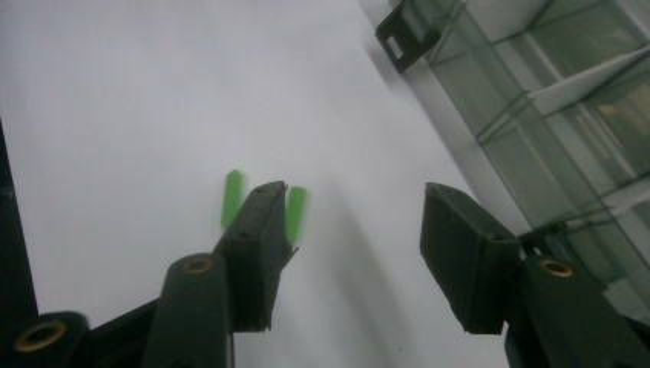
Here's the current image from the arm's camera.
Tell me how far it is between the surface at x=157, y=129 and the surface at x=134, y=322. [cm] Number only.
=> 11.6
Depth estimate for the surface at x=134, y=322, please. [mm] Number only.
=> 61
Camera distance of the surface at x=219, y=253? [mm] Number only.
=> 71
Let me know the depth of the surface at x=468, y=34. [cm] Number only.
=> 13.4
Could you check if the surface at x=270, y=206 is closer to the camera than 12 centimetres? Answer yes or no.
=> yes
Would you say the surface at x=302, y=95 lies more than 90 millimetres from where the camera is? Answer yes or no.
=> yes
